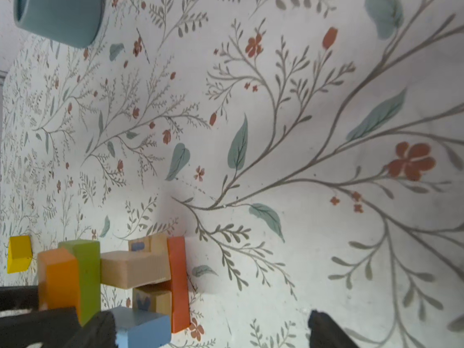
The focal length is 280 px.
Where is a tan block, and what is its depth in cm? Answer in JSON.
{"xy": [131, 269], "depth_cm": 15.3}
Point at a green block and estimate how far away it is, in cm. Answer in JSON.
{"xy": [84, 248], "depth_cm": 16.3}
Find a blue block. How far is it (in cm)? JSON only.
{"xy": [142, 327], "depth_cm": 15.5}
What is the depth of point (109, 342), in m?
0.090
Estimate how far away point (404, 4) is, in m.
0.119
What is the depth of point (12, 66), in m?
0.641
